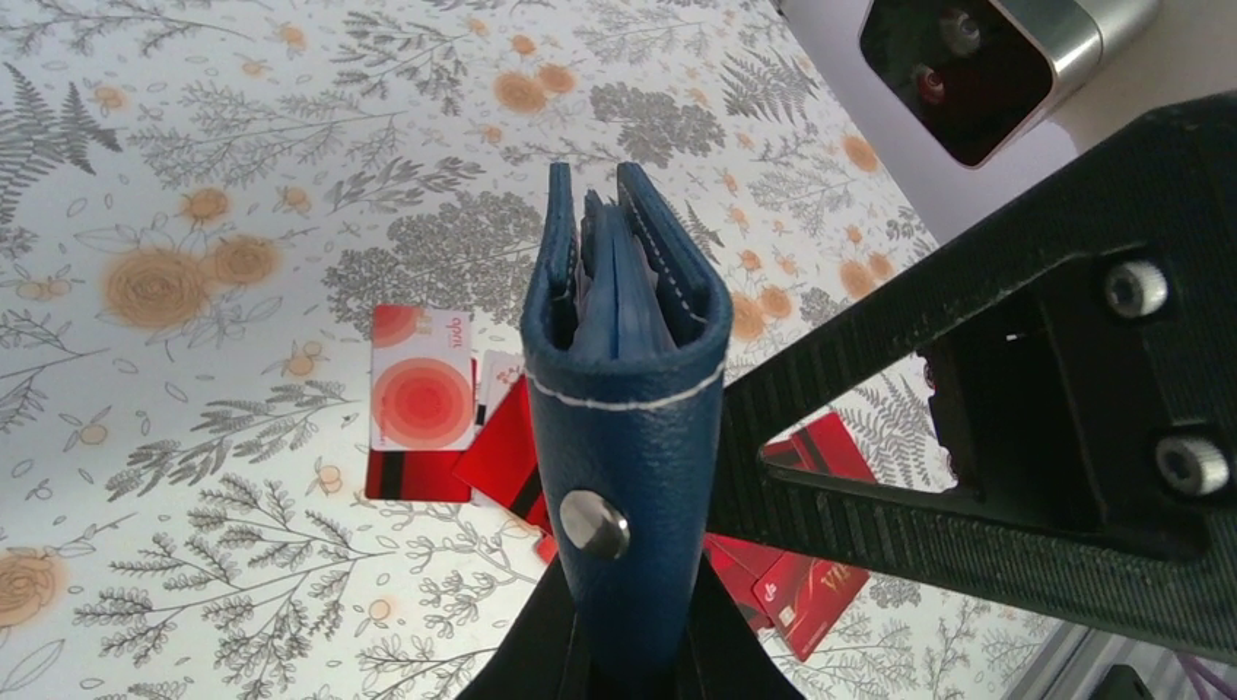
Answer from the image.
Does the card holder seen at 629,312 fit in 30 mm of space side to side?
A: No
B: Yes
Answer:
B
Please estimate the real-world length of the card holder seen at 629,312, taking its longest visible dimension.
A: 56 mm
B: 89 mm
Answer:
A
Camera-to-card holder seen at 629,312 range?
A: 27 mm
B: 122 mm
C: 57 mm
Answer:
C
Give me the range from the camera to the red card seen at 810,586.
A: 155 mm
B: 397 mm
C: 248 mm
Answer:
B
